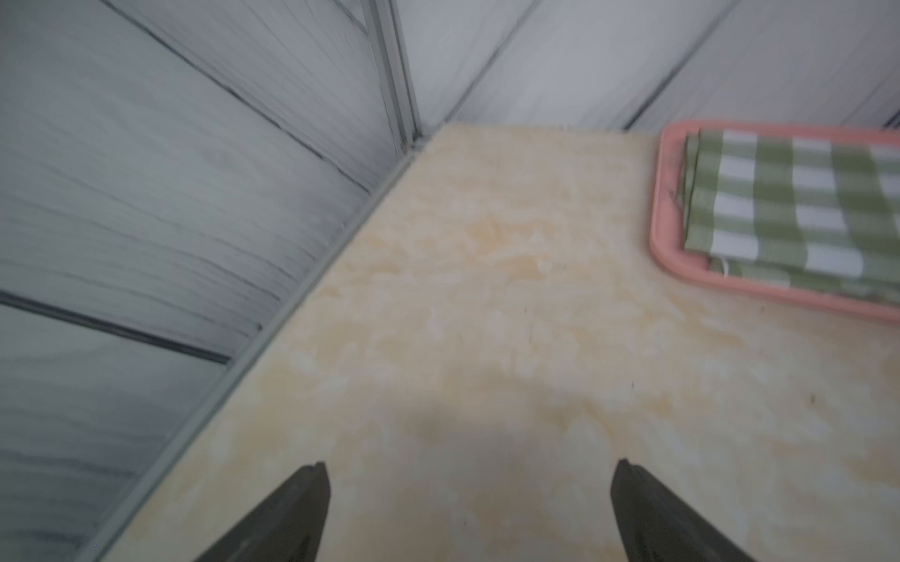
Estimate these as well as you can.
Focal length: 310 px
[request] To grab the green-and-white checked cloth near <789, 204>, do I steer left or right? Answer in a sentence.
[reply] To bring the tool in line with the green-and-white checked cloth near <789, 204>, nudge it right.
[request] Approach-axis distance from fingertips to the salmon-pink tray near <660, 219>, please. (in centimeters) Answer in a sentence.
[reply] The approach depth from the fingertips to the salmon-pink tray near <660, 219> is about 17.4 cm.
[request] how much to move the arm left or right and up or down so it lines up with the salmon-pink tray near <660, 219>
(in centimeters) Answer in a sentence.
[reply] The lateral and vertical move bringing the gripper in line with the salmon-pink tray near <660, 219> is 15.1 cm right and 2.9 cm up.
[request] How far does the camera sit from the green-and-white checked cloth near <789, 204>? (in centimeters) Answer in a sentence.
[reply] Seen from the camera, the green-and-white checked cloth near <789, 204> lies at a depth of 22.7 cm.
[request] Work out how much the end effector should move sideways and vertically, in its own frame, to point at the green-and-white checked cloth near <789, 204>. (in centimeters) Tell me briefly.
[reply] Shift 23.8 cm right and 4.2 cm up.
